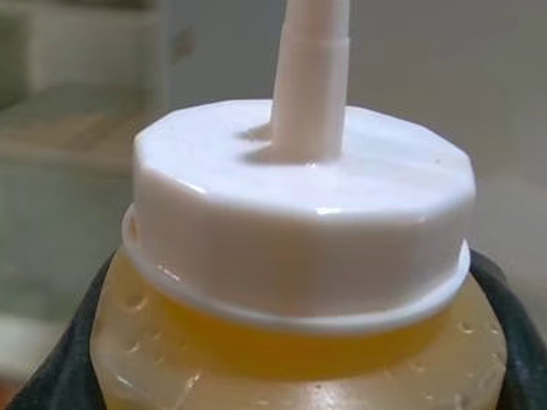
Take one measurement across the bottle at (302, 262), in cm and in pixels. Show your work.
True span ≈ 4.1 cm
Edges: (102, 300), (465, 232)
Apparent span = √((465 - 102)² + (300 - 232)²) = 369 px
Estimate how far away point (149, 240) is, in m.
0.062
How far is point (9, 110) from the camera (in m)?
0.774
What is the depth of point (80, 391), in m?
0.060
